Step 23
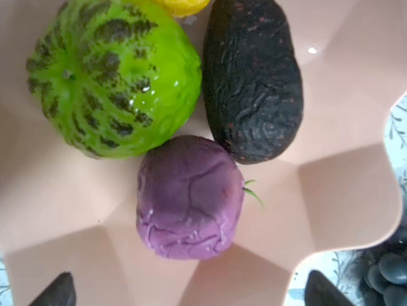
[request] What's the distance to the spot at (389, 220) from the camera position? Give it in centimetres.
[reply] 16.1 cm
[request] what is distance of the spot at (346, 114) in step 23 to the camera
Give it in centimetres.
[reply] 17.5 cm
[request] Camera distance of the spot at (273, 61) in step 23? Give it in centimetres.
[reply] 13.6 cm
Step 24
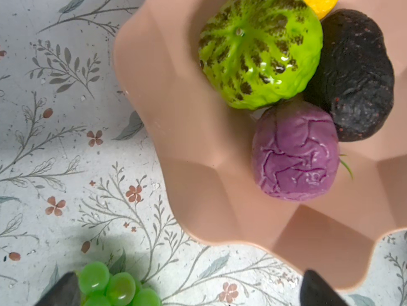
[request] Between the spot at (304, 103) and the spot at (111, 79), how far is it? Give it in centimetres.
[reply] 14.0 cm
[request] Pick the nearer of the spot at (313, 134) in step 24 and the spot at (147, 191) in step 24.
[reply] the spot at (313, 134) in step 24
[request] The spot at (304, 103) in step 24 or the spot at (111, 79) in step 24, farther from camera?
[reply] the spot at (111, 79) in step 24
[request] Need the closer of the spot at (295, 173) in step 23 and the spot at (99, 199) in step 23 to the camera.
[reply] the spot at (99, 199) in step 23
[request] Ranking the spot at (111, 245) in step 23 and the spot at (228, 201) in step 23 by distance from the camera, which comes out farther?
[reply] the spot at (111, 245) in step 23
